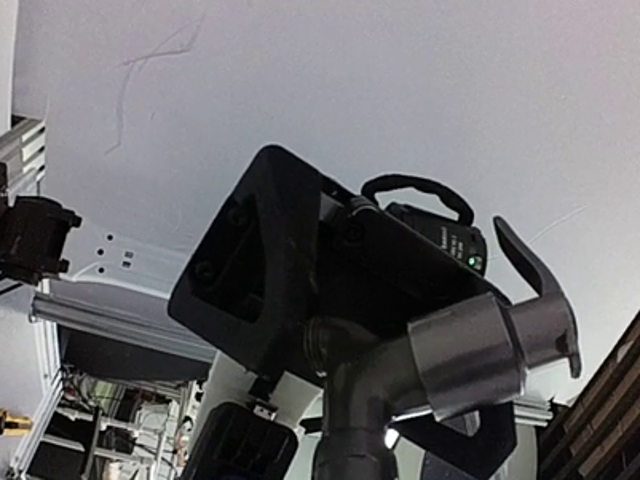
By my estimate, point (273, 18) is fifty-nine centimetres from the camera.
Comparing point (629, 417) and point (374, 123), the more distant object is point (629, 417).
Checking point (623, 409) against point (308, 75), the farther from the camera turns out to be point (623, 409).
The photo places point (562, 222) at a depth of seventy centimetres.
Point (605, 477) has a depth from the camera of two hundred five centimetres.
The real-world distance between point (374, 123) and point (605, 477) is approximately two hundred twenty-one centimetres.
